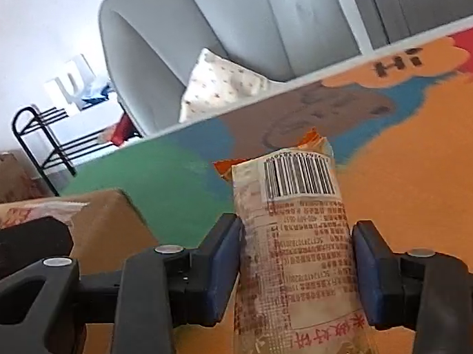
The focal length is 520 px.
Distance of the barcode from the lens? I need it in cm. Answer in a sentence. The barcode has a depth from the camera of 14.5 centimetres.
open gripper how much for the barcode? I need it in cm. Answer in a sentence. From the image, the width of the barcode is estimated at 1.9 centimetres.
Now find how far the box at x=109, y=231 is from the barcode at x=293, y=172. I need it in cm. Answer in a sentence. The vector from the barcode at x=293, y=172 to the box at x=109, y=231 has a length of 17.6 centimetres.
distance camera the box at x=109, y=231
I need it in cm. Answer in a sentence. The picture puts the box at x=109, y=231 at a depth of 27.5 centimetres.
